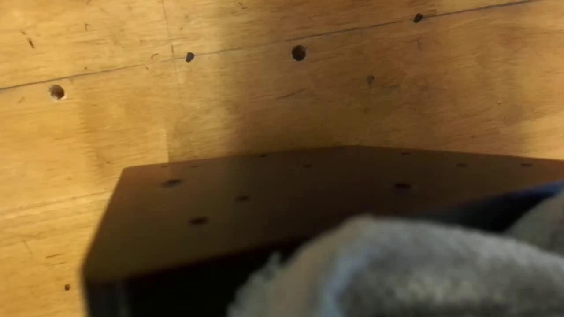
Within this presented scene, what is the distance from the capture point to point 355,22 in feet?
0.67

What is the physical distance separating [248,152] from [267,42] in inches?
2.80

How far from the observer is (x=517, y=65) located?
20.6 centimetres

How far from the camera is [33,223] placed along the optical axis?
0.724 feet

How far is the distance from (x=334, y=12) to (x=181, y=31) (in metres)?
0.10

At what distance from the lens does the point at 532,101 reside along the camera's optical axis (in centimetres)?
20.8

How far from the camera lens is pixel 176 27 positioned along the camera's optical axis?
0.20m

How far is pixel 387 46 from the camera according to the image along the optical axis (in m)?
0.20

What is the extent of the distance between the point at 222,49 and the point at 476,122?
0.17 meters

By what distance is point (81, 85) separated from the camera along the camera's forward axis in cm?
21.0

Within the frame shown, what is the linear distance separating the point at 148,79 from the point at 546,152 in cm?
26.4

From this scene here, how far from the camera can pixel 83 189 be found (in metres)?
0.22

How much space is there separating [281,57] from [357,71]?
0.05m

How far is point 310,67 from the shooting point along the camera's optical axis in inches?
8.16

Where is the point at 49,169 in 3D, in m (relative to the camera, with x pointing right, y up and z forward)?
(-0.156, -0.006, 0.217)

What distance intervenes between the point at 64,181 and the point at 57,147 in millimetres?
23

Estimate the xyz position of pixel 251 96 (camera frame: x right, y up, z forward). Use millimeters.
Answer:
(-21, 42, 210)

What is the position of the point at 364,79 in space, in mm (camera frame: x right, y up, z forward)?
(52, 52, 208)
